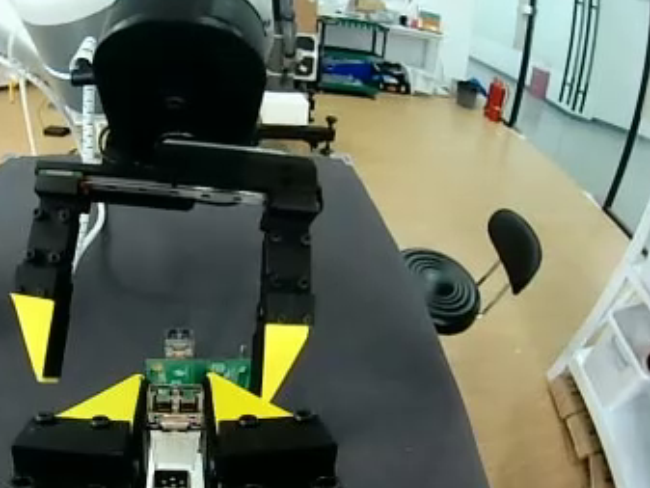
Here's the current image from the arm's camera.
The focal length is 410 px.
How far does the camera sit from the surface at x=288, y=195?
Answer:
18.1 cm
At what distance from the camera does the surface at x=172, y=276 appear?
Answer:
44.7 cm
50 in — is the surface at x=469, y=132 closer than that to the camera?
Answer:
no
